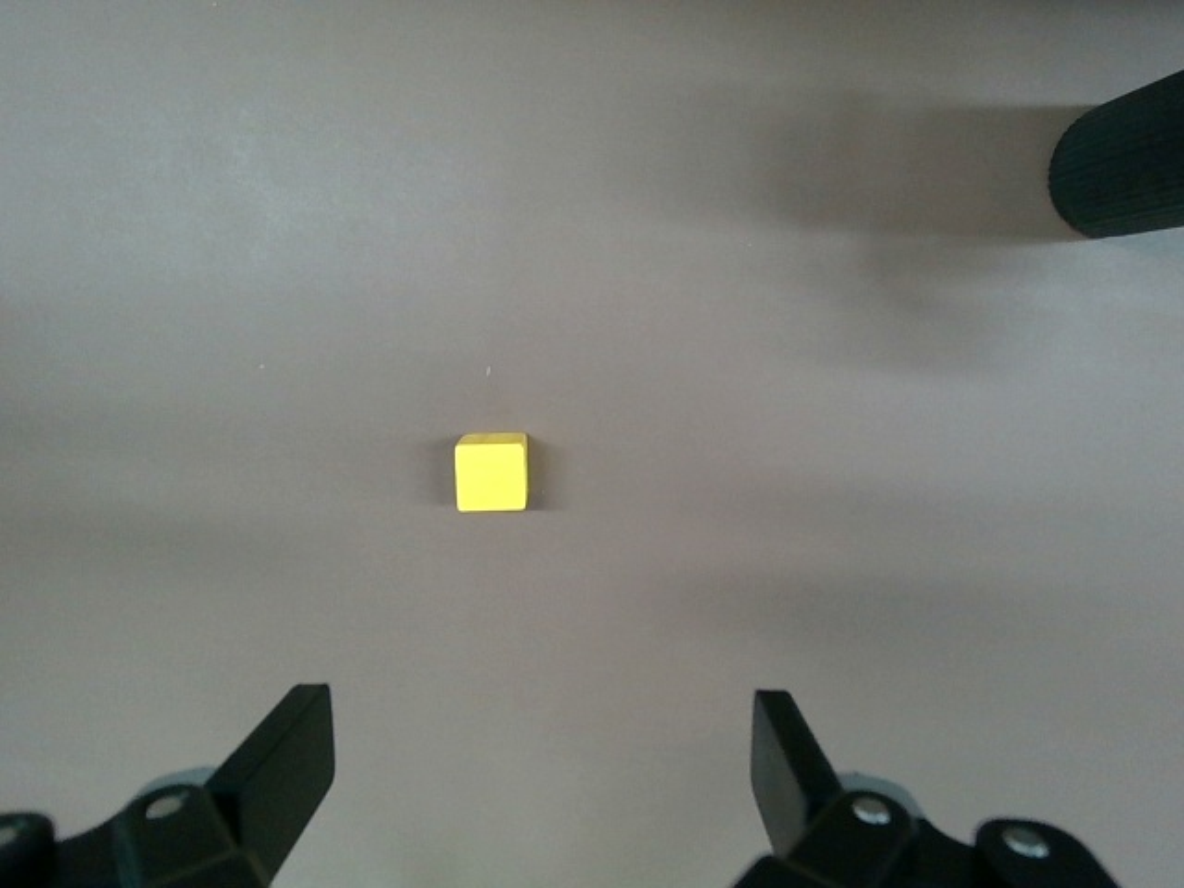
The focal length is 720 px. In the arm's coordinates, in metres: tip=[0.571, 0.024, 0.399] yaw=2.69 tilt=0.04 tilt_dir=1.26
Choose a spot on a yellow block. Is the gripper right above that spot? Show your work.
Yellow block: pixel (491, 461)
Going straight down, the gripper lands at: (574, 444)
Offset right in the image ≈ -0.060 m
Offset up in the image ≈ -0.003 m
Image right, in the arm's axes = (cos(yaw), sin(yaw)) = (cos(2.69), sin(2.69)) = (-0.900, 0.436)
Image up, in the arm's axes = (-sin(yaw), cos(yaw)) = (-0.436, -0.900)
Move = offset right × image right + offset up × image up = -0.060 × (-0.900, 0.436) + (-0.003) × (-0.436, -0.900) = (0.055, -0.023) m
Target = tip + move = (0.571, 0.024) + (0.055, -0.023) = (0.626, 0.001) m
Length of the move = √(0.055² + (-0.023)²) = 0.060 m
Lined up (within 0.02 m)? 0.060 ≥ 0.02, so no
